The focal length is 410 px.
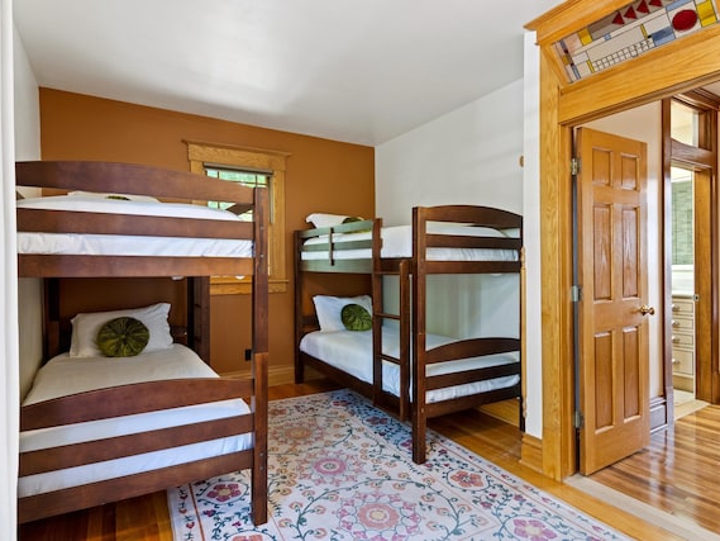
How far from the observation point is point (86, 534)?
1.77 m

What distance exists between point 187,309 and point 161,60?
6.54 ft

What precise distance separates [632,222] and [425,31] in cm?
174

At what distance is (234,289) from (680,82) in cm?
341

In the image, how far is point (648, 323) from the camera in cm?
277

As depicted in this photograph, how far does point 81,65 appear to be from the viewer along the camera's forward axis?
2705mm

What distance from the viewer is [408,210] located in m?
4.17

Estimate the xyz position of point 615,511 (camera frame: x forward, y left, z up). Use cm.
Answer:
(199, -122, -115)

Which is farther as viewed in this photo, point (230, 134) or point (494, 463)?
point (230, 134)

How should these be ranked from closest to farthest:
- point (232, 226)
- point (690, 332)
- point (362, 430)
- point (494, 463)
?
point (232, 226), point (494, 463), point (362, 430), point (690, 332)

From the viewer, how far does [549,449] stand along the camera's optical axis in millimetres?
2305

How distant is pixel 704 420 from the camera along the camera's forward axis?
3.16 m

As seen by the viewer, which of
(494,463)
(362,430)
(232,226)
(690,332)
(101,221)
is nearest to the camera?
(101,221)

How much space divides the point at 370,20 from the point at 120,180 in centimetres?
157

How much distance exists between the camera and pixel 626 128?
2794 millimetres

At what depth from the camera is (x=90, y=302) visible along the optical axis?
3.22 meters

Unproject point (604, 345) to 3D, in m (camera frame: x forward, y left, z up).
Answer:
(2.42, -1.42, -0.44)

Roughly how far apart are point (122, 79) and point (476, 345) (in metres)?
3.13

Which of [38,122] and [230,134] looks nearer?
[38,122]

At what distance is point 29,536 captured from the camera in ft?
5.68

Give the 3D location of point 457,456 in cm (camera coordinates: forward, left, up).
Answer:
(254, -60, -116)

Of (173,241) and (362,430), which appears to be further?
(362,430)

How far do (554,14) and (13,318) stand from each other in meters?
2.74
